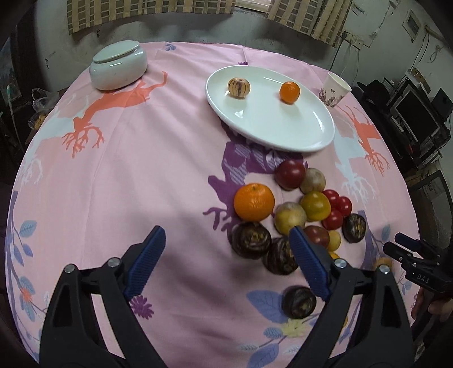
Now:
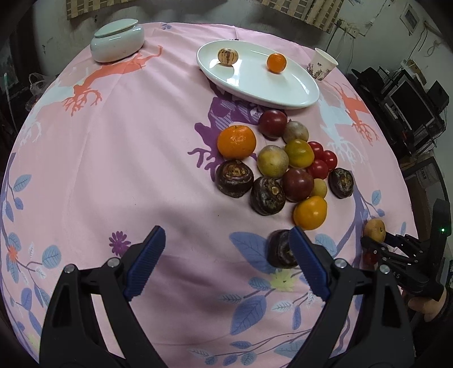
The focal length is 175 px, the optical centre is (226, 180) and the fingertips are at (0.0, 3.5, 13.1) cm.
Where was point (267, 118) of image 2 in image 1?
[285, 170]
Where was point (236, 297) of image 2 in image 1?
[252, 346]
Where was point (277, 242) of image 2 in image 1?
[292, 299]
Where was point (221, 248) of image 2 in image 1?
[238, 306]
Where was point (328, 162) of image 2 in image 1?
[343, 209]
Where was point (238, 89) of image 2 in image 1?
[253, 136]
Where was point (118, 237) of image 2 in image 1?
[139, 301]
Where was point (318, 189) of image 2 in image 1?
[333, 244]
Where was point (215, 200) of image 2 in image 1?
[233, 262]
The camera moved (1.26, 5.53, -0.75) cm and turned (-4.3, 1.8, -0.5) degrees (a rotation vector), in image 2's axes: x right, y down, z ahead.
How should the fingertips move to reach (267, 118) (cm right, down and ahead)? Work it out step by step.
In image 1: (285, 170)
Lens distortion: too large to triangulate
Depth ~ 21.9 cm
Right of the camera ~ 5.6 cm
Down from the camera ~ -8.3 cm
From the fingertips = (right, down, depth) - fingertips = (5.6, -8.3, 21.9) - (0.0, 3.5, 13.1) = (5.6, -11.8, 8.8) cm
Would closing now pinch that exact spot? no
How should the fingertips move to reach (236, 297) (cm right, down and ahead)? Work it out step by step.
In image 1: (252, 346)
Lens distortion: too large to triangulate
Depth ~ 14.4 cm
Right of the camera ~ 1.0 cm
Down from the camera ~ 11.5 cm
From the fingertips = (right, down, depth) - fingertips = (1.0, 11.5, 14.4) - (0.0, 3.5, 13.1) = (1.0, 8.0, 1.3) cm
Would closing now pinch that exact spot? no
